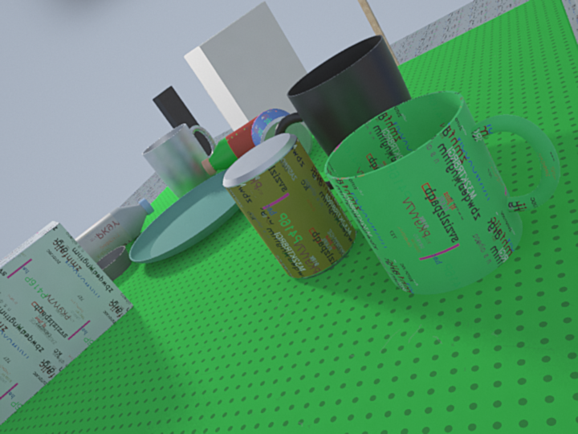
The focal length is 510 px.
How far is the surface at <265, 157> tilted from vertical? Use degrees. 89
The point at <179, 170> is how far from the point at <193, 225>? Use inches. 7.8
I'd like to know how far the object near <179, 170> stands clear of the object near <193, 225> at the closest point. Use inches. 2.5
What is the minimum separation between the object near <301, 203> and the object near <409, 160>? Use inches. 1.8
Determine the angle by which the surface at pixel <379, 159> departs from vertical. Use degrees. 0
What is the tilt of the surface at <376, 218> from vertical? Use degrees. 0
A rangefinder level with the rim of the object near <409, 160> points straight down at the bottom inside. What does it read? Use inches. 3.8
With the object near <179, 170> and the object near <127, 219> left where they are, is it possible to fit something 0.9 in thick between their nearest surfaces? Yes
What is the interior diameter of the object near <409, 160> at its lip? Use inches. 3.8
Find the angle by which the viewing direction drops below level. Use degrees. 21
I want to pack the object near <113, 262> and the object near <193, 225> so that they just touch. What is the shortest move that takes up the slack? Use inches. 0.6
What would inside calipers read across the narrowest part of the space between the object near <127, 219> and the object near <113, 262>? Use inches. 1.8
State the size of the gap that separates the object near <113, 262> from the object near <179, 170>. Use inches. 6.8
